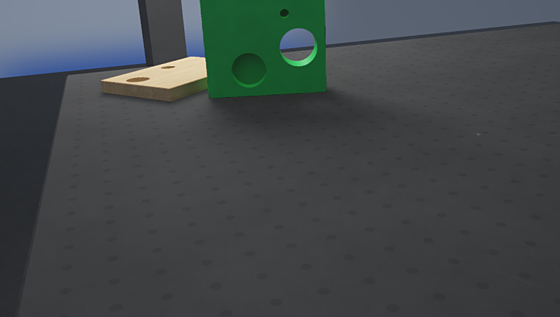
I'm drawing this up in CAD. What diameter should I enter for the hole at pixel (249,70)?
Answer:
3 cm.
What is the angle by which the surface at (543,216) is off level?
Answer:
0°.
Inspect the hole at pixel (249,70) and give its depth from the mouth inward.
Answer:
1 cm.
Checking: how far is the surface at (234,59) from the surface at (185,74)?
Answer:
7 cm.
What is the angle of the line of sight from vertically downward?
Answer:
70°.
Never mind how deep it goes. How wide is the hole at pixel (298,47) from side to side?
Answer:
3 cm.
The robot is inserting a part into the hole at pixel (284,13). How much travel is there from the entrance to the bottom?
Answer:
1 cm.
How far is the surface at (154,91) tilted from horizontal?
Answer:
90°.
